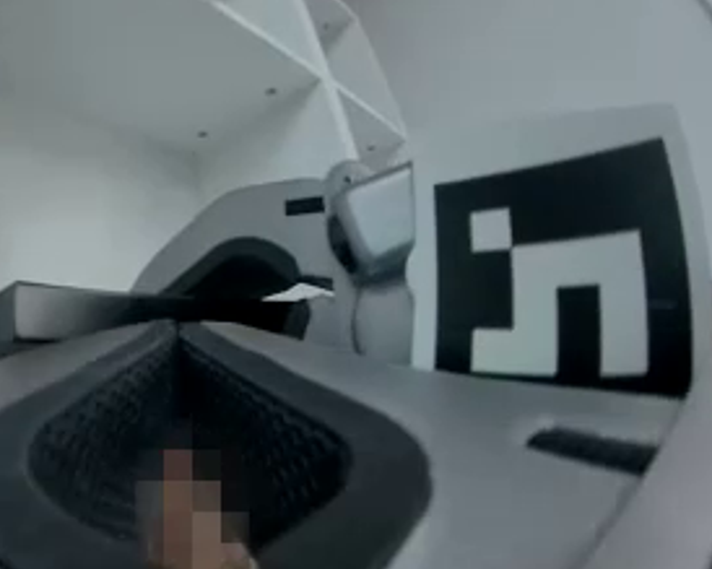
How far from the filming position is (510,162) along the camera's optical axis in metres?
0.091

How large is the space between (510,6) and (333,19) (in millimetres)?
574

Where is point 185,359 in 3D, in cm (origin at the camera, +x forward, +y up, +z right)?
(10.5, -2.3, -4.4)

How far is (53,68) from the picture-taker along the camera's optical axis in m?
0.272

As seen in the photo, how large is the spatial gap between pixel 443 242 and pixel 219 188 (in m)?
0.497

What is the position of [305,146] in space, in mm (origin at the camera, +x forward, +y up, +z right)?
(469, 165, -55)

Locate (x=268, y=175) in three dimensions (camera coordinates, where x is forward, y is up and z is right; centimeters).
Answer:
(49.5, 13.8, -10.7)

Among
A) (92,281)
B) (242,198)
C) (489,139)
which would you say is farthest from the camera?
(92,281)

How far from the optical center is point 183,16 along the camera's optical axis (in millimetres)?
279

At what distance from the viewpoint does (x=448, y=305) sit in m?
0.098

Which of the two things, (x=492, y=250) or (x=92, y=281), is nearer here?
(x=492, y=250)

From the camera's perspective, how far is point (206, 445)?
4.37 inches

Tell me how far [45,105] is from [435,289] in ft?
1.536

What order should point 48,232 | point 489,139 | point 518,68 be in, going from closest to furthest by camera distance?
point 489,139, point 48,232, point 518,68

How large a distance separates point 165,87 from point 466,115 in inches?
34.77

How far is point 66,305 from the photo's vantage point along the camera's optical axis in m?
0.071

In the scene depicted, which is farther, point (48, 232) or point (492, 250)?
point (48, 232)

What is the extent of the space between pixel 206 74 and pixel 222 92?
0.043 metres

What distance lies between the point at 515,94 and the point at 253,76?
826 mm

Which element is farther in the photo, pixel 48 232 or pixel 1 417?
pixel 48 232

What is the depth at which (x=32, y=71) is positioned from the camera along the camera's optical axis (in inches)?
10.31

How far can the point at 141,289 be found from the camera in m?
0.154

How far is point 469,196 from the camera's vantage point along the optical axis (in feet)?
0.315
